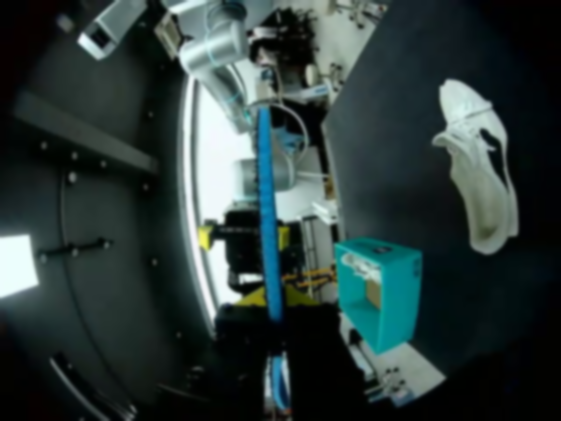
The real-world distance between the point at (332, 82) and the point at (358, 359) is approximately 4.3 m.
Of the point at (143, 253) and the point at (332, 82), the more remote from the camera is the point at (143, 253).
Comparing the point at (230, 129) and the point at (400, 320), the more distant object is the point at (230, 129).
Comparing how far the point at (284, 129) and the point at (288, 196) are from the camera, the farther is the point at (288, 196).
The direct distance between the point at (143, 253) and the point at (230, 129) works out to 2.8 m.
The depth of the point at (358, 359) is 2.2 m.
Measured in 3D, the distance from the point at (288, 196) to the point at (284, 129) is 1.5 m.
